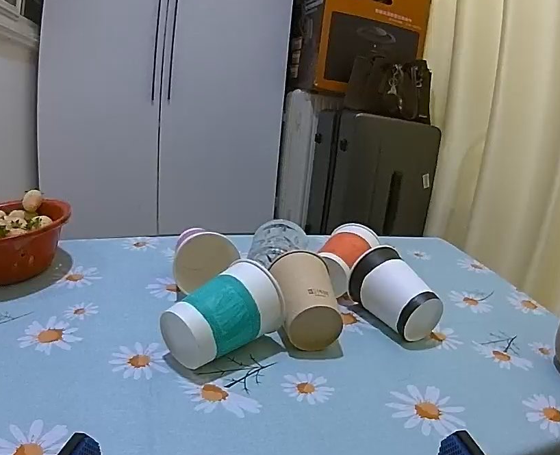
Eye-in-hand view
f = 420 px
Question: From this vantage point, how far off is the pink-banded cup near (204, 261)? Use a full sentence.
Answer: Looking through the camera, the pink-banded cup near (204, 261) is about 17.5 inches away.

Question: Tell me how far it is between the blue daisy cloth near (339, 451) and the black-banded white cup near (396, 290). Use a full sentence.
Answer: The Euclidean distance from the blue daisy cloth near (339, 451) to the black-banded white cup near (396, 290) measures 7.6 inches.

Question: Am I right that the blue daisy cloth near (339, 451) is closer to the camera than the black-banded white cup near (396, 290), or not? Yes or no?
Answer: yes

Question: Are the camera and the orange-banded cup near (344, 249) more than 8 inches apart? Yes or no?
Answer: yes

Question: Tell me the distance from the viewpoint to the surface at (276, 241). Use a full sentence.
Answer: The surface at (276, 241) appears at a camera distance of 18.3 inches.

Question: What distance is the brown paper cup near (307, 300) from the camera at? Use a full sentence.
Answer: The brown paper cup near (307, 300) sits 14.2 inches from the camera.

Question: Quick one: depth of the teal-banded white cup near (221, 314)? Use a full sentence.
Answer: The camera depth at the teal-banded white cup near (221, 314) is 12.8 inches.

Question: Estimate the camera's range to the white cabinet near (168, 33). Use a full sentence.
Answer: The white cabinet near (168, 33) sits 60.0 inches from the camera.

